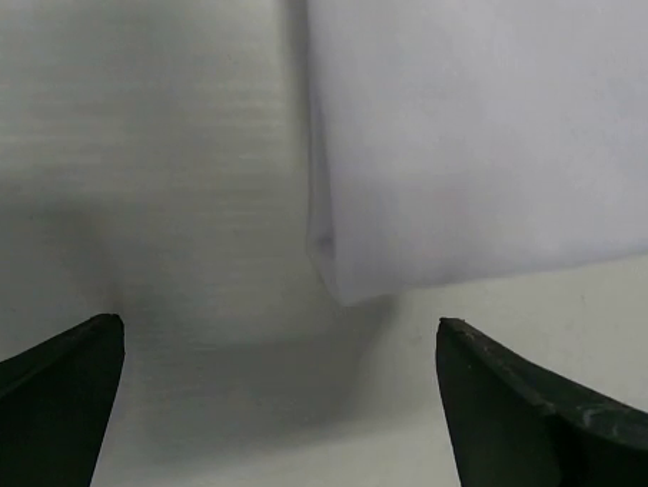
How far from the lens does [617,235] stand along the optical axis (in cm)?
18.5

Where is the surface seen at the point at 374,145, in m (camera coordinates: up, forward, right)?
(0.025, 0.147, 0.013)

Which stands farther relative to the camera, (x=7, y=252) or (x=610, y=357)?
(x=610, y=357)

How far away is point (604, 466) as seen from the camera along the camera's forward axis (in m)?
0.07

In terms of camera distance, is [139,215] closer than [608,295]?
Yes

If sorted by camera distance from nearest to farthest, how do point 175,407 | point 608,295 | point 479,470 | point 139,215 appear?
point 479,470, point 139,215, point 175,407, point 608,295

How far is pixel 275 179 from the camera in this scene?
0.14m

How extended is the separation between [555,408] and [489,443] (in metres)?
0.03

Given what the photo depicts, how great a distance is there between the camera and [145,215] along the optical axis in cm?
13.8

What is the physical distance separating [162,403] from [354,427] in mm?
66

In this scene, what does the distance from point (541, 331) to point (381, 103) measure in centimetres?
10.2

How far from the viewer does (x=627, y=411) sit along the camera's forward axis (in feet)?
0.28

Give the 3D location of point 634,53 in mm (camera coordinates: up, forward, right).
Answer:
(51, 157, 84)

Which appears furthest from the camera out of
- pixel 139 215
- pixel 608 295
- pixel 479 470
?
pixel 608 295

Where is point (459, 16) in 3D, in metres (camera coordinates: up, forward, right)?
(0.055, 0.139, 0.033)

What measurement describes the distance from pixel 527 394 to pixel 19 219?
0.12 m

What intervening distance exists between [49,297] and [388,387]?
0.11 metres

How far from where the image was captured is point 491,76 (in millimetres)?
148

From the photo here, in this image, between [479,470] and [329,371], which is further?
[329,371]

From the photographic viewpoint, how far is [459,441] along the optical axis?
12.8cm

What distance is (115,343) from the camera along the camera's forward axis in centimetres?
14.1

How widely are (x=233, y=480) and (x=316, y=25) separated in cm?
14.4

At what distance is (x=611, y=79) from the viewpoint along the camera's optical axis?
15.9cm
